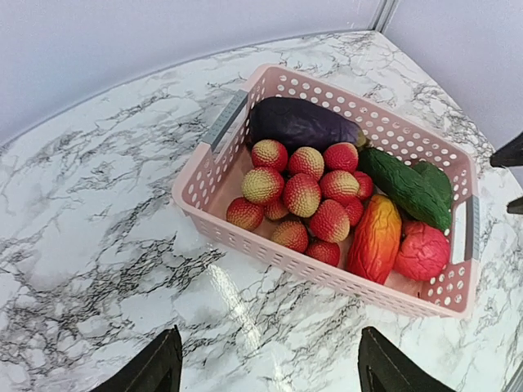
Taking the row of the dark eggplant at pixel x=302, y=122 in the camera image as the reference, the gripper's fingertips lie below it.
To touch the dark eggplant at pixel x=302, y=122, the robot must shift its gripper 36 mm to the right, 45 mm up and 229 mm forward.
